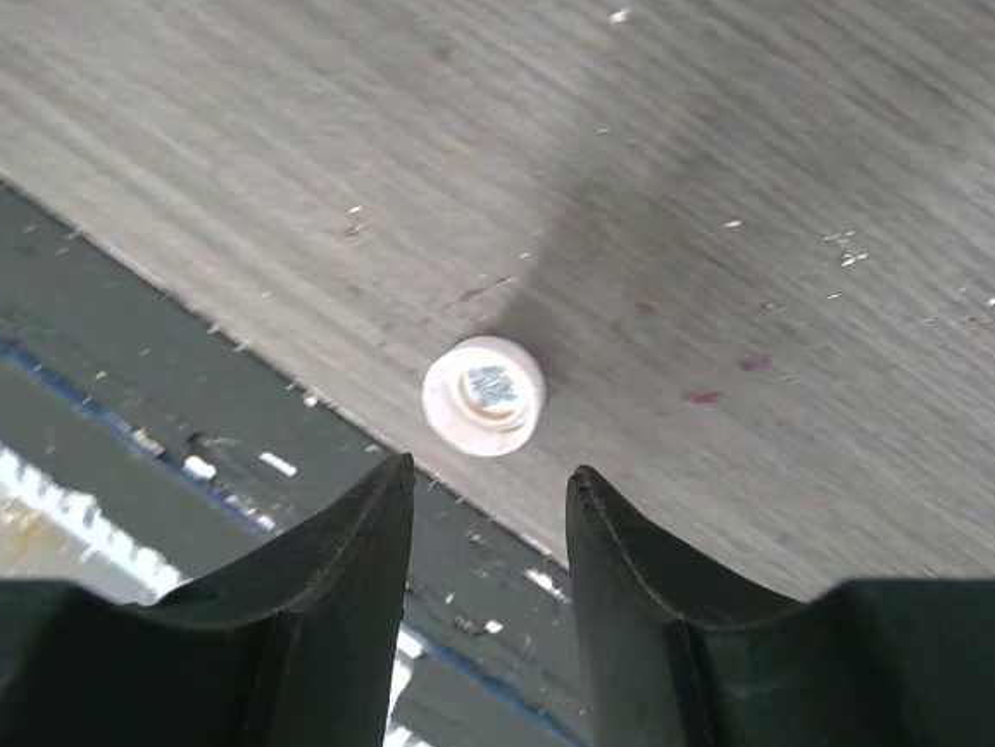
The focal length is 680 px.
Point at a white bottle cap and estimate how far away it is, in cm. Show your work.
Position in the image: (483, 399)
Edge pixels: (423, 396), (544, 396)
Size in pixels = 544 - 423 = 121 px
Real size: about 3.2 cm
Depth = focal length * real size / size in pixels = 680 * 3.2 / 121 = 18.0 cm
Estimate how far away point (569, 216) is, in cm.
15.8
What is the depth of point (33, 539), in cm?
27.6
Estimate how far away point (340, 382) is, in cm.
19.8
